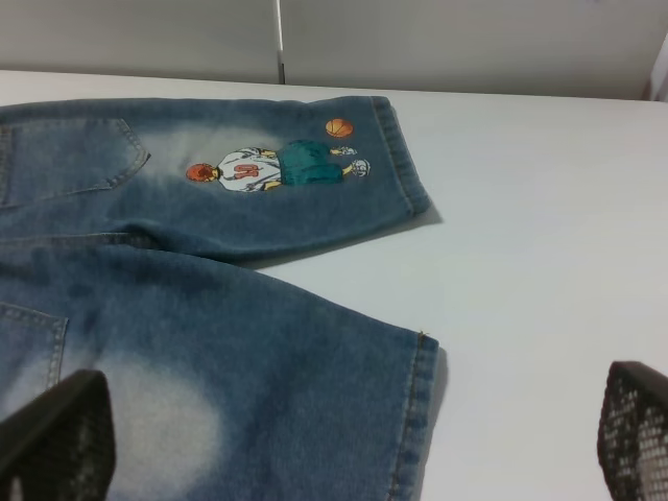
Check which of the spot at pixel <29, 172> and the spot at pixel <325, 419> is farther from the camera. the spot at pixel <29, 172>
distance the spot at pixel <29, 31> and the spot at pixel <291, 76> 0.292 m
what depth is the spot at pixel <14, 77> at 0.685 m
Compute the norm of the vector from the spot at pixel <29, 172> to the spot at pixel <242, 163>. 0.186 m
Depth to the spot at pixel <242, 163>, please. 0.578 m
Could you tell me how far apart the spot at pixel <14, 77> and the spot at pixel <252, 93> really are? 0.254 m
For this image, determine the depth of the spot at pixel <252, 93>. 0.686 m
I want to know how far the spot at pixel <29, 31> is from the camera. 0.710 m
